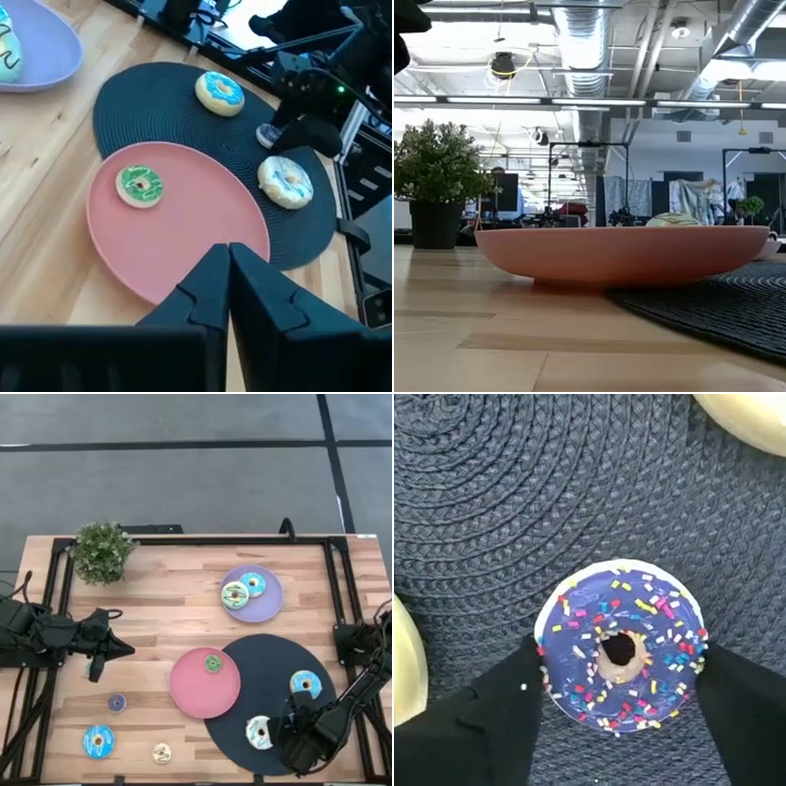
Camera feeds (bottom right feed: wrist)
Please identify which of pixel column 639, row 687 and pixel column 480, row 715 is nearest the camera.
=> pixel column 480, row 715
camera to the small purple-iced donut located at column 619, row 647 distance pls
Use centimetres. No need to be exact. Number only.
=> 10
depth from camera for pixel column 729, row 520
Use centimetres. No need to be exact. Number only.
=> 11
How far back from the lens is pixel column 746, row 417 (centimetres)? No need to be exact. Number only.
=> 8
